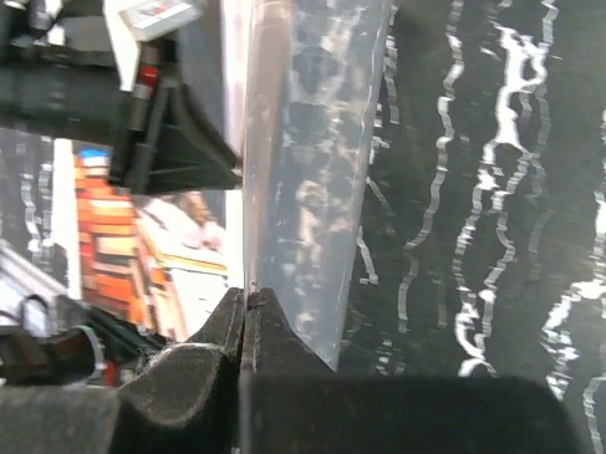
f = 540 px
1. Along the viewing direction, how far away is the point at (31,138)? (in millimetres)
671 millimeters.
2. Between the point at (41,100) and the point at (116,287), how far is it? (in millimetres)
316 millimeters.
3. From this vantage point, how far off is the point at (41,100)? (in millimetres)
309 millimeters.
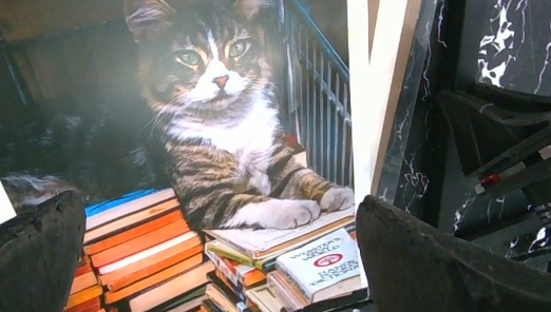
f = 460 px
4. Along the viewing direction, how far away is the point at (131,218)? (in millimetres)
337 millimeters.
5. Between the point at (219,307) and the point at (386,230), how far is it? (in millimetres)
322 millimeters.
6. From this vantage point, how far off is the point at (386,230)? (in millimetres)
125 millimeters.
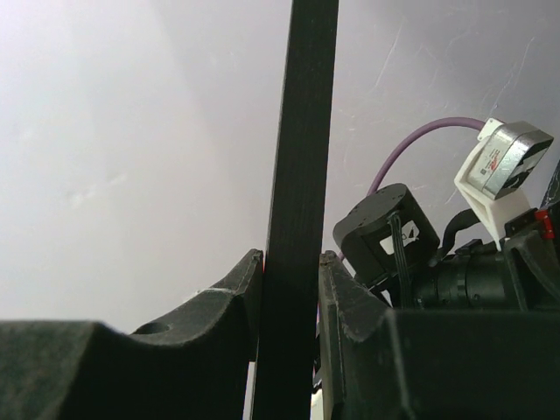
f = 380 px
7. Along the viewing direction, how far away is the point at (307,238)? (in millimetres)
141 millimeters.
8. Between the point at (421,177) and the point at (505,199), how far is it? (in millimetres)
380 millimeters.
9. From this vantage point, how far off is the point at (86,74)? (in millimetres)
564 millimeters.
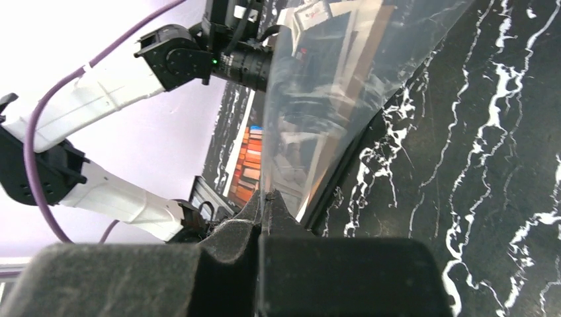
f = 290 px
10. Along the viewing direction, how far away is the point at (476,239)? (in millimetres)
268 millimeters.
11. Between the point at (508,120) and the point at (529,214), how far is it? (in millimetres)
87 millimeters.
12. From this vantage point, how far off is the point at (515,88)? (in millimetres)
265 millimeters.
